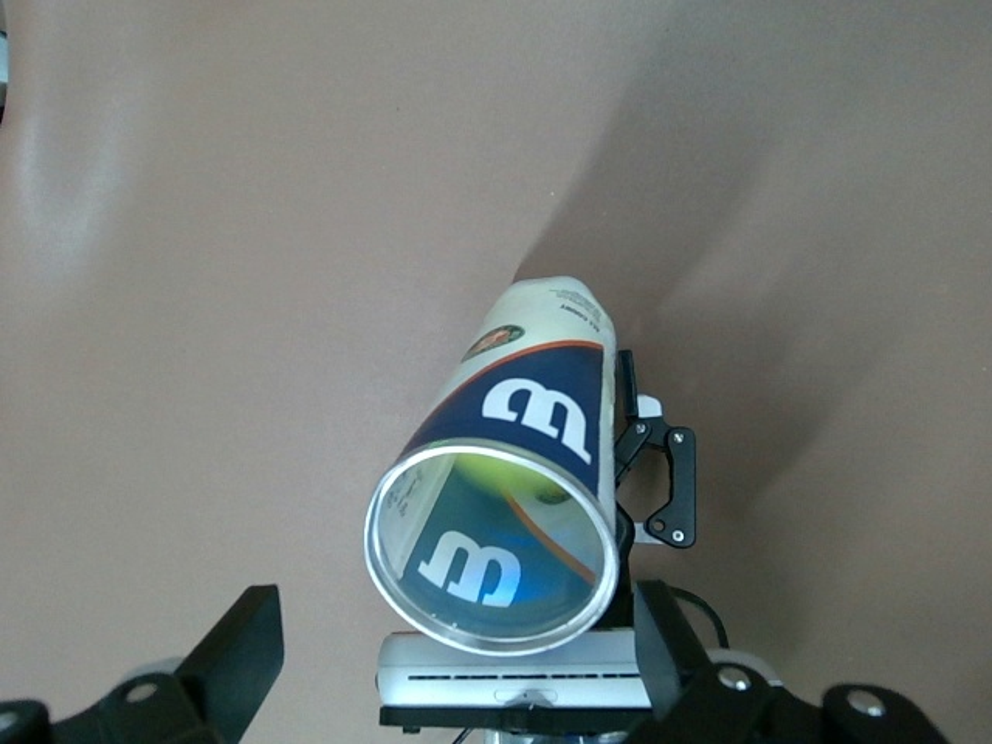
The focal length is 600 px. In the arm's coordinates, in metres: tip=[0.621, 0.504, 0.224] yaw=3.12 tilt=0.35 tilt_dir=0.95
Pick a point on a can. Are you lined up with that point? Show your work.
Can: pixel (453, 523)
Going straight down, the gripper lands at: (549, 337)
Error right in the picture ≈ -0.012 m
Error up in the picture ≈ -0.003 m
Picture right, in the arm's axes = (cos(yaw), sin(yaw)) = (cos(3.12), sin(3.12)) = (-1.000, 0.022)
Picture up, in the arm's axes = (-sin(yaw), cos(yaw)) = (-0.022, -1.000)
Move = error right × picture right + error up × picture up = -0.012 × (-1.000, 0.022) + (-0.003) × (-0.022, -1.000) = (0.012, 0.003) m
Target = tip + move = (0.621, 0.504) + (0.012, 0.003) = (0.633, 0.507) m
Distance to move = √(0.012² + 0.003²) = 0.012 m
Lined up (within 0.02 m)? 0.012 < 0.02, so yes
